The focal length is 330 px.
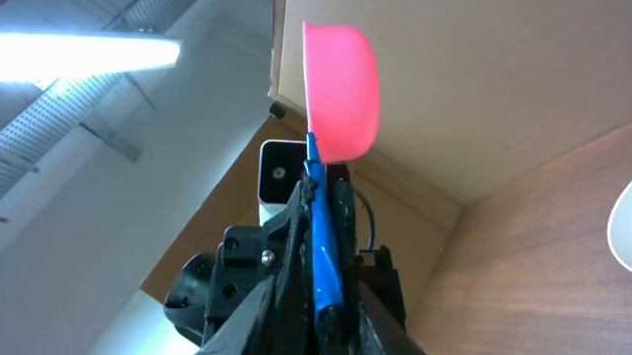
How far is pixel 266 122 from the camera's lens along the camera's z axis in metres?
1.18

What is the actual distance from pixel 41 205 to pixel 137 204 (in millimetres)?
645

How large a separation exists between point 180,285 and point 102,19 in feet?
7.13

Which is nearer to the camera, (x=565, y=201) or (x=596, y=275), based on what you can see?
(x=596, y=275)

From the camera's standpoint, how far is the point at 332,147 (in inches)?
5.58

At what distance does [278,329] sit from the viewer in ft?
0.25

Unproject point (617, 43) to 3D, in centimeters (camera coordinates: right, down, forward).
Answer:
(47.4, -21.1, 51.3)

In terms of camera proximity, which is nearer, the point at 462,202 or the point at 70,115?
the point at 462,202

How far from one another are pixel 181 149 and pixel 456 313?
2246 mm

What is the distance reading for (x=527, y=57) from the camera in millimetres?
605

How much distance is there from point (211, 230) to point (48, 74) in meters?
1.14

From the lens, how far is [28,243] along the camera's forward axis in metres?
2.18

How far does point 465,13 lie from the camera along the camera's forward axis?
23.74 inches

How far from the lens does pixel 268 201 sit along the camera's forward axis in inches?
8.20

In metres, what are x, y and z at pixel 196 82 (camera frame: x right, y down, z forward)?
(-0.977, -0.773, 2.629)

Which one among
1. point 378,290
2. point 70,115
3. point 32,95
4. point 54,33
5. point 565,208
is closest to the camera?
point 378,290

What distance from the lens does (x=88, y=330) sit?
6.751ft

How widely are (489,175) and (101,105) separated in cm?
247.5

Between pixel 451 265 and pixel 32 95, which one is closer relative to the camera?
pixel 451 265

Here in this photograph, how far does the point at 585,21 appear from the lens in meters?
0.51

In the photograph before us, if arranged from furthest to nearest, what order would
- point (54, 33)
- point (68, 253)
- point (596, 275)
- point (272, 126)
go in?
point (68, 253)
point (54, 33)
point (272, 126)
point (596, 275)

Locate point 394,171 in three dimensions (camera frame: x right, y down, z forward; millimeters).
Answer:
(274, -19, 1137)

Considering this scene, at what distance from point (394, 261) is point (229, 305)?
928mm
